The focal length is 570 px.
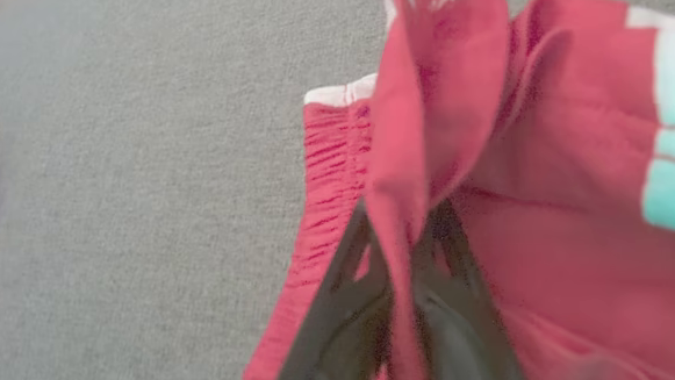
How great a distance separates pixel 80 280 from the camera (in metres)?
0.284

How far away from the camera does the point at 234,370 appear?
0.213 meters

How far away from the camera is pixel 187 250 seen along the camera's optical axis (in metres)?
0.245

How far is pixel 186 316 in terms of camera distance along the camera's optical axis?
234mm

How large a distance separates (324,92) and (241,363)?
102 millimetres

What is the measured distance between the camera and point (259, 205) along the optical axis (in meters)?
0.227

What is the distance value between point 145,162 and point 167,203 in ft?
0.105

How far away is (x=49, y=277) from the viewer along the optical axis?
302mm

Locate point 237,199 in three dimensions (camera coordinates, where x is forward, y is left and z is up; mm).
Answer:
(236, 40, -3)

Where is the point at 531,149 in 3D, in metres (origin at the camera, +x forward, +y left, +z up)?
(0.118, -0.041, 0.009)

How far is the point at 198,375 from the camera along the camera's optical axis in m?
0.223

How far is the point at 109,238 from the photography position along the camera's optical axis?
0.920 feet

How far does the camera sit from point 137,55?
1.059 feet

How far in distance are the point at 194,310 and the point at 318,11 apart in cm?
13.3

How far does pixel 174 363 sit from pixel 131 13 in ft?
0.713

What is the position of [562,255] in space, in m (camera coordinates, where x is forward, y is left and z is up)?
(0.124, -0.050, -0.015)
